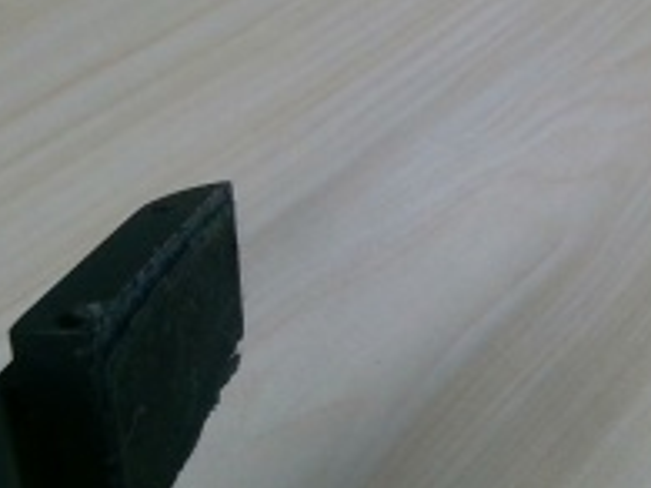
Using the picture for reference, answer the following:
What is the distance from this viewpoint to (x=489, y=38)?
9.12 inches

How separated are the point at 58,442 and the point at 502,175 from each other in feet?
0.530

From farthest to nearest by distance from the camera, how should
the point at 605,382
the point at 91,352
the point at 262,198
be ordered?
the point at 262,198 → the point at 605,382 → the point at 91,352

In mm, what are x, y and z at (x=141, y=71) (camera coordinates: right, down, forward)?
(-57, -54, 236)

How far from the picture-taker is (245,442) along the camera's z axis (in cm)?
18.5

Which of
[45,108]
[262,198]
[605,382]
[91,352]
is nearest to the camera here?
[91,352]

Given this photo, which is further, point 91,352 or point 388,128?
point 388,128

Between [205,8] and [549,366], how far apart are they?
6.29 inches

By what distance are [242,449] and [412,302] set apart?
55 millimetres

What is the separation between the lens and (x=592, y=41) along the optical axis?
0.746ft

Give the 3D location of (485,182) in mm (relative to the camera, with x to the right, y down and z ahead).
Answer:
(47, -18, 209)

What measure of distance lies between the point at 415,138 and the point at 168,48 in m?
0.086

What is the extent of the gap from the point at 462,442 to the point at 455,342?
25 millimetres

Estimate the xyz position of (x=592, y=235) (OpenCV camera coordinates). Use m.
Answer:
(0.076, -0.002, 0.198)

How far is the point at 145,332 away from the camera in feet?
0.250

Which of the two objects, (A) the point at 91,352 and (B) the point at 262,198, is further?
(B) the point at 262,198

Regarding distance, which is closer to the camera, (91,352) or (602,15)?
(91,352)

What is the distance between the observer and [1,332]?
20.3 cm

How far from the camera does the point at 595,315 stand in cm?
18.8

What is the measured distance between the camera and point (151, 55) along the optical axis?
239 mm

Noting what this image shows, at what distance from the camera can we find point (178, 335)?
83 millimetres

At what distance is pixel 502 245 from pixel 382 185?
3.9 centimetres

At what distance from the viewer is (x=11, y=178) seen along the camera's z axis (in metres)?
0.223
